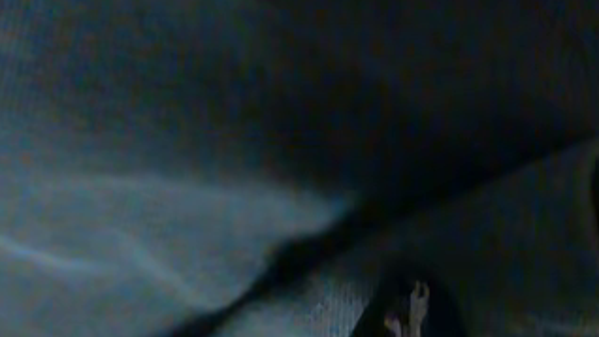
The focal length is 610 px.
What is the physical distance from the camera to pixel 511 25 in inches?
3.19

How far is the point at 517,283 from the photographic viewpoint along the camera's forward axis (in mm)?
94

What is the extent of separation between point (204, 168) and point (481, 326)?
0.169 ft

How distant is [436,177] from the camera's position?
95 millimetres

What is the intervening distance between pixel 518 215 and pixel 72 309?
8.4cm

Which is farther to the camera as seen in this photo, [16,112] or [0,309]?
[0,309]

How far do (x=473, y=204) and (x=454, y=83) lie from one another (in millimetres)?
20

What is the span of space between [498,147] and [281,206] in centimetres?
3.6

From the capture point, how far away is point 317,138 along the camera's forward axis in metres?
0.096

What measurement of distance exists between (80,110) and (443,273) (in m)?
0.063

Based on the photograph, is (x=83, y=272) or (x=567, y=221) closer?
(x=567, y=221)

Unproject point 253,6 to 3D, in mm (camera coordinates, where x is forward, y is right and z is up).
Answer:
(89, -6, 23)

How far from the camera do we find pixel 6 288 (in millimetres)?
125

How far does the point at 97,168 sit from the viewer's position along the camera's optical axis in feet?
0.348

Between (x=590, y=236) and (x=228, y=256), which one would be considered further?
(x=228, y=256)

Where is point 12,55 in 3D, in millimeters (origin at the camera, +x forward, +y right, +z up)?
(101, -43, 18)

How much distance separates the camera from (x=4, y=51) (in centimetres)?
10.1

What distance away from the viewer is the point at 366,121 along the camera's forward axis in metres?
0.093

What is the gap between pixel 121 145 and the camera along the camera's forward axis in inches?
4.05

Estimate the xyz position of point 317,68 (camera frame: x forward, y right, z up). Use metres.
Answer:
(0.091, 0.003, 0.015)

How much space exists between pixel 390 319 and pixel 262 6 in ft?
0.154
